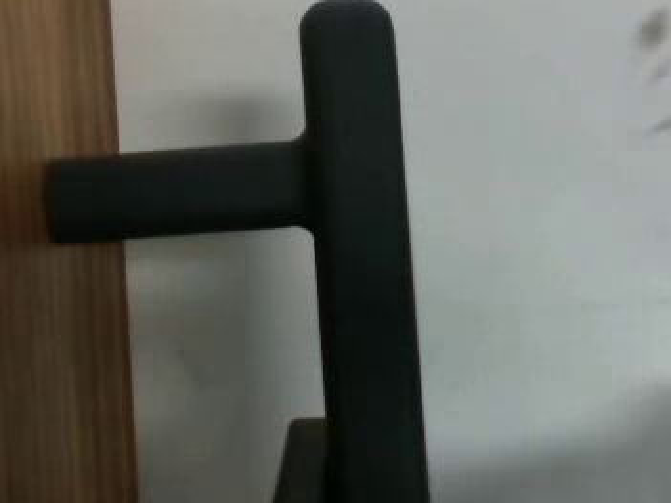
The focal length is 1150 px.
1. Tell me the distance between the camera and the surface at (379,113). Answer in inches. Answer in a sentence.
The surface at (379,113) has a depth from the camera of 6.3 in.
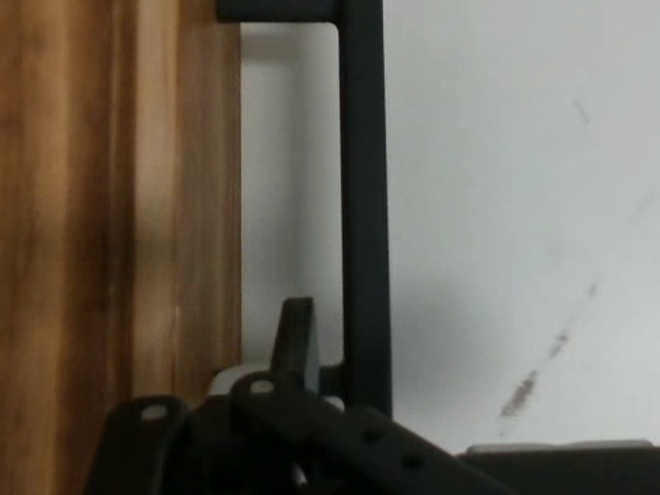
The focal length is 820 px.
2. Tell me the distance between the camera and the surface at (574,143). Answer in inches. Answer in a sentence.
The surface at (574,143) has a depth from the camera of 12.2 in.
